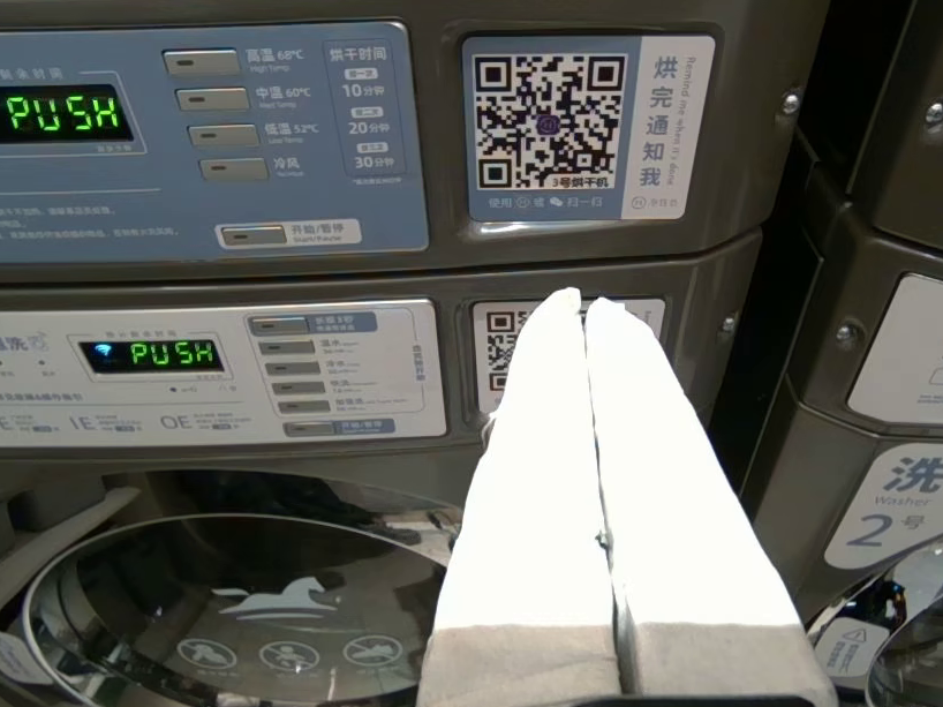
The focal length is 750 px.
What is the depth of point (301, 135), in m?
0.303
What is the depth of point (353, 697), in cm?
73.5
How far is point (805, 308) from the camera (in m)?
0.449
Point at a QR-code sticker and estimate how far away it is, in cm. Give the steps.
Pixel: (545, 95)
Edges: (476, 121), (622, 120)
Apparent span = √((622 - 476)² + (121 - 120)²) = 146 px
Physical span ≈ 6.1 cm
Depth = focal length × physical span / apparent span = 750 × 6.1 / 146 = 31.3 cm
